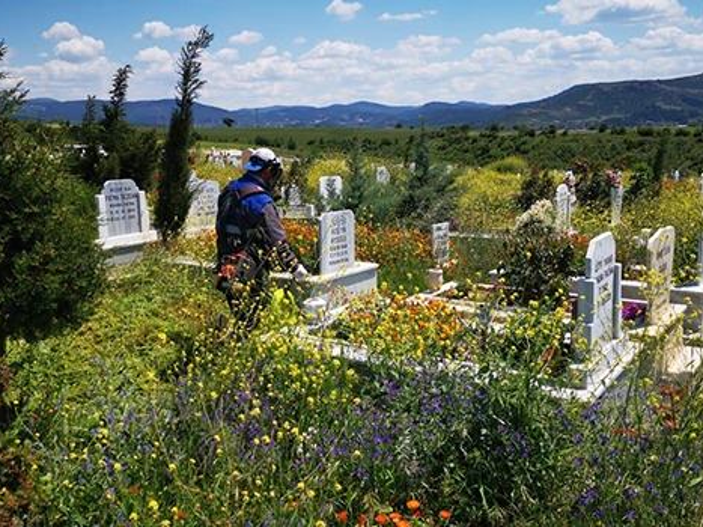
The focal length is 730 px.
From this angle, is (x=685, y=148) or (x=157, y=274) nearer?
(x=157, y=274)

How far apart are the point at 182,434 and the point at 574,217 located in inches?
444

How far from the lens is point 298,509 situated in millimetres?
3136

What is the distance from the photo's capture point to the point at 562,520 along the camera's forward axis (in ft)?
10.2

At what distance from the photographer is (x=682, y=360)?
6.44 m

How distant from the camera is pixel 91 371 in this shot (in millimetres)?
5679

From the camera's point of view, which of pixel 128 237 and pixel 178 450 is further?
pixel 128 237

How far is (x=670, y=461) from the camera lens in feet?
10.00

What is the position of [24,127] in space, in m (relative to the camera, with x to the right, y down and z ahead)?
(-2.19, -0.91, 4.93)

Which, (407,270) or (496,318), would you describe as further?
(407,270)

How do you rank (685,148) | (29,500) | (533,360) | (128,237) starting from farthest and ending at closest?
(685,148)
(128,237)
(533,360)
(29,500)

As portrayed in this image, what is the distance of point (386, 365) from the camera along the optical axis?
14.1 ft

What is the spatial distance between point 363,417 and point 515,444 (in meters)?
0.87

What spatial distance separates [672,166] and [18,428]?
107ft

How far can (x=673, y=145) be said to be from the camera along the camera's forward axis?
50523 mm

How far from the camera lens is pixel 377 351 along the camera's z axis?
450 cm

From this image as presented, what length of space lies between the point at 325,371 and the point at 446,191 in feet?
33.9

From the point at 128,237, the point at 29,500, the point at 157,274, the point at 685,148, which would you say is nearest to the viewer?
the point at 29,500

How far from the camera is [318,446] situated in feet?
11.9

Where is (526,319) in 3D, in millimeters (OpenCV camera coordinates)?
(1087, 351, 4505)

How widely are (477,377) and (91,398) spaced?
8.59ft

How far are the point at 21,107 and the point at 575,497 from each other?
4.10 meters

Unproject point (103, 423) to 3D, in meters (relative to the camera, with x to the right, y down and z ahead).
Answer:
(-1.28, 0.82, 3.78)
